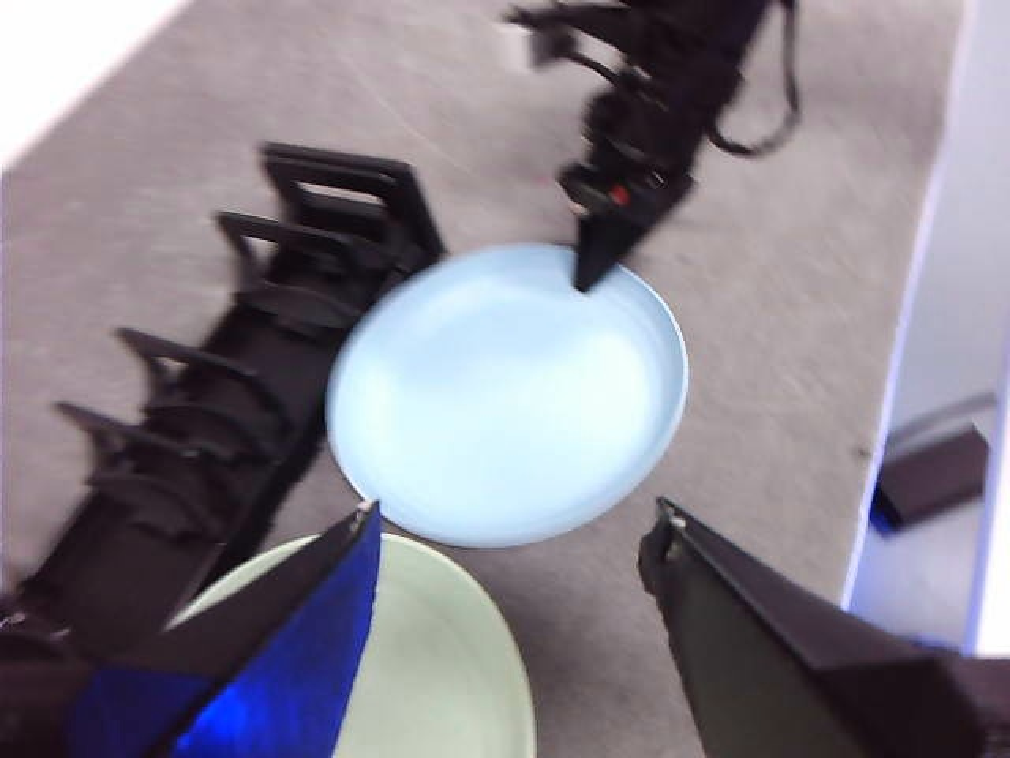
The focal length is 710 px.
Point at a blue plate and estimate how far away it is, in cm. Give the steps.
Position in the image: (502, 401)
Opposite edges: (335, 453), (681, 337)
Span in pixels = sqrt((681 - 335)^2 + (453 - 337)^2) = 365 px
Physical span: about 20.6 cm
Distance = focal length * physical span / span in pixels = 710 * 20.6 / 365 = 40.1 cm
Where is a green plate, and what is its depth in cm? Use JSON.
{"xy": [439, 686], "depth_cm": 33.8}
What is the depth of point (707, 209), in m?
0.473
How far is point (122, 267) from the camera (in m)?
0.562
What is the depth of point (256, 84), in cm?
66.9
